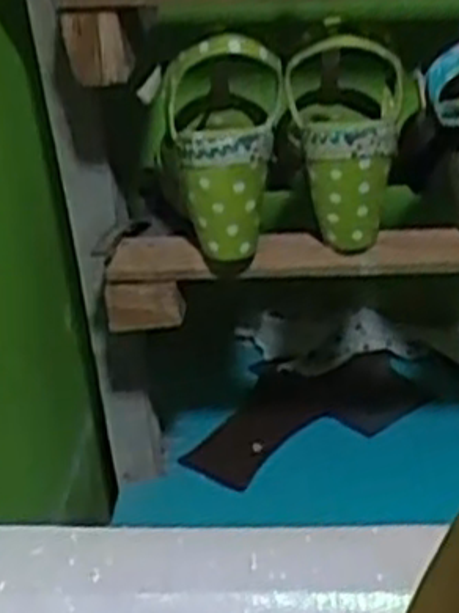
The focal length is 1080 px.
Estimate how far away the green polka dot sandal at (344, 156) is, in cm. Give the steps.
Endpoints: (341, 34), (353, 252)
True size ≈ 14.7 cm
Size in pixels = √((353 - 341)² + (252 - 34)²) = 218 px
Depth = focal length · true size / size in pixels = 1080 · 14.7 / 218 = 72.8 cm
